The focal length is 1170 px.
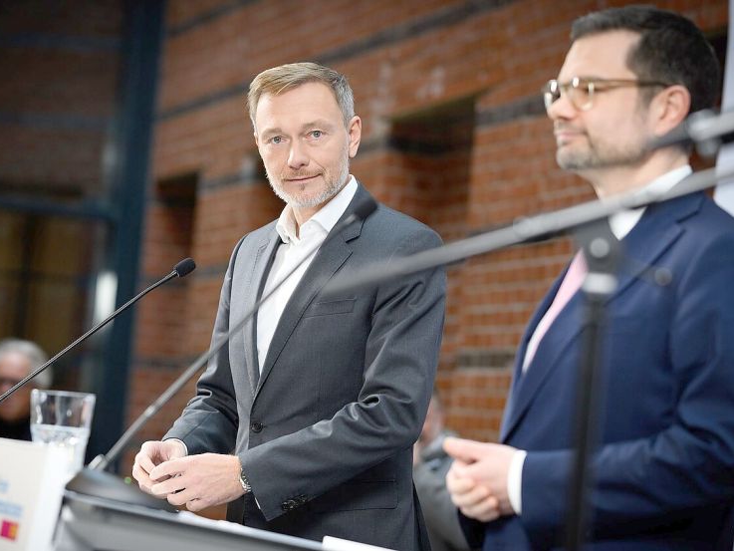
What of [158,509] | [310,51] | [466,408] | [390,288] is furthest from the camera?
[310,51]

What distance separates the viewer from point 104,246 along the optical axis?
7.83 metres

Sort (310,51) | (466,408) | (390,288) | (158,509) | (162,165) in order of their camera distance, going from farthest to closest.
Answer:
1. (162,165)
2. (310,51)
3. (466,408)
4. (390,288)
5. (158,509)

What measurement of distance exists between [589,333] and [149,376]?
644 centimetres

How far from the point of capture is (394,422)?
2.05m

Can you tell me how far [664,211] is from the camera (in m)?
1.82

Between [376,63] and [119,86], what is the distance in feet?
9.52

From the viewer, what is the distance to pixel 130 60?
7902mm

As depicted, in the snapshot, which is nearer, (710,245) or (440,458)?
(710,245)

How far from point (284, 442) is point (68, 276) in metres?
5.99

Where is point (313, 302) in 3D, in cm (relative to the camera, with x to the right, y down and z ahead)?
(-10, 5, 222)

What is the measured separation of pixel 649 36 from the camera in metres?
1.86

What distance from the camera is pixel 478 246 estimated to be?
4.71 ft

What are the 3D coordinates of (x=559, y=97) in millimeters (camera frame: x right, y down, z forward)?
(310, -288, 1899)

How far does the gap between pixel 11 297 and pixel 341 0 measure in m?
3.08

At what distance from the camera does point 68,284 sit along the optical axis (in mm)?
7717

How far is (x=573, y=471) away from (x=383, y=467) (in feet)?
2.90

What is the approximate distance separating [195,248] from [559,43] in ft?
10.4

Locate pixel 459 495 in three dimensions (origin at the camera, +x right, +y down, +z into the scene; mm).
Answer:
(136, 324, 1729)

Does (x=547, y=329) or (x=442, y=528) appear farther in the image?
(x=442, y=528)

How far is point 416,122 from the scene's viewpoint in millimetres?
5469

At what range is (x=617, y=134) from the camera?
1.84 metres

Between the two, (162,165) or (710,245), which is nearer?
(710,245)
